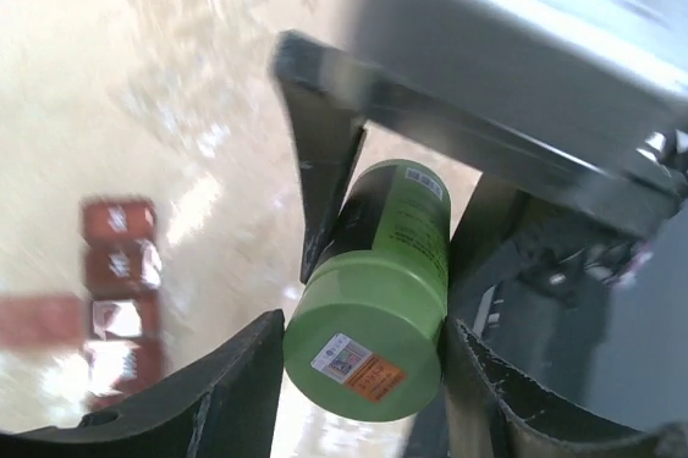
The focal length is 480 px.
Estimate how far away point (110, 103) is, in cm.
32.5
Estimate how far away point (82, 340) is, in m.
0.273
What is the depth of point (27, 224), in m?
0.283
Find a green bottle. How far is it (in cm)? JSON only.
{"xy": [361, 338], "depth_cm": 13.7}
